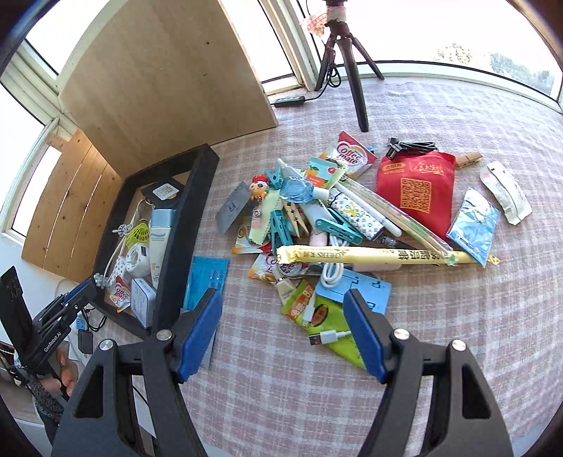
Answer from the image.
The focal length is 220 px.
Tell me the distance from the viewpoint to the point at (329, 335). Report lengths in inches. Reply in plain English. 7.7 in or so.
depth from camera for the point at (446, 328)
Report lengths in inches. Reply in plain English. Around 6.6 in.
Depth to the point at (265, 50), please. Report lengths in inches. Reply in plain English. Looks like 13.9 in.
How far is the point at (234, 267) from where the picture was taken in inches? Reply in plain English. Somewhere near 11.5 in.
